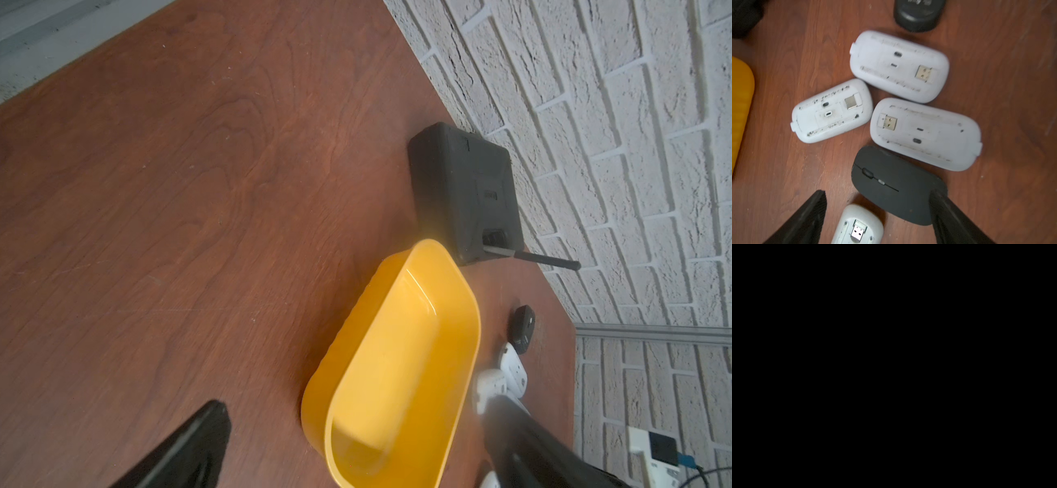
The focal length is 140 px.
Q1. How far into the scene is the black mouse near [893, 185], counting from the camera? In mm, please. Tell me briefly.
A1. Maybe 161 mm.

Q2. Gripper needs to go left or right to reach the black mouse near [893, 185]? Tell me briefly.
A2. Right, as far as I can tell.

